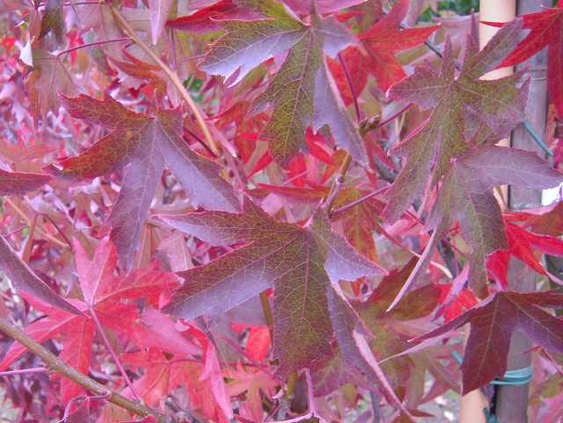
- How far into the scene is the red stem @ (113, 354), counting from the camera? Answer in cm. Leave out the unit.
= 55.9
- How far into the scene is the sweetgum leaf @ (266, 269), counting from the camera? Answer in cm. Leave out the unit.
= 48.3
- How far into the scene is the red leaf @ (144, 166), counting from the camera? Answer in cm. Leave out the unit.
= 51.8
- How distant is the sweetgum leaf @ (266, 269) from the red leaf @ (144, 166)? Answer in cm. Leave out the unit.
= 10.2
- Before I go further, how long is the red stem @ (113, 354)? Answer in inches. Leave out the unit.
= 2.8
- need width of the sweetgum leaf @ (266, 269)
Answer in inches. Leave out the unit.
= 5.0
